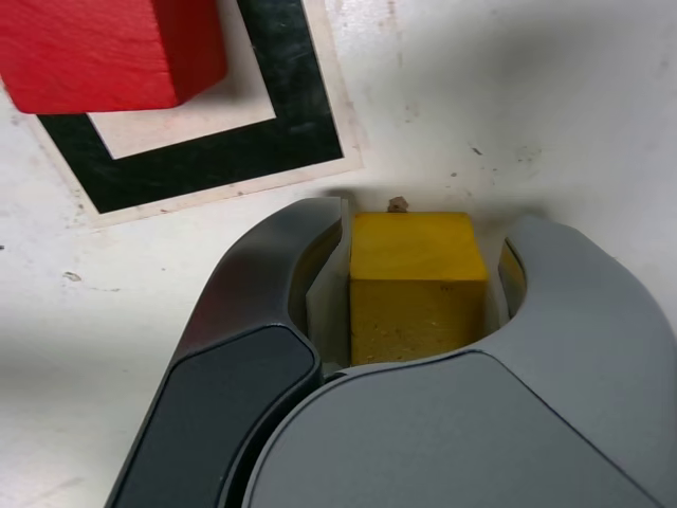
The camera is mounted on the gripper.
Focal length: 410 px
<question>How far away from the viewer does the yellow cube sit, in mm?</question>
<answer>110</answer>
<question>So how far away from us is the surface at (x=17, y=127) in this picture, in mm?</question>
<answer>139</answer>
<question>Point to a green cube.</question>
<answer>not in the image</answer>
<question>Farther one, the surface at (x=278, y=401) or the surface at (x=444, y=227)?</question>
<answer>surface at (x=444, y=227)</answer>
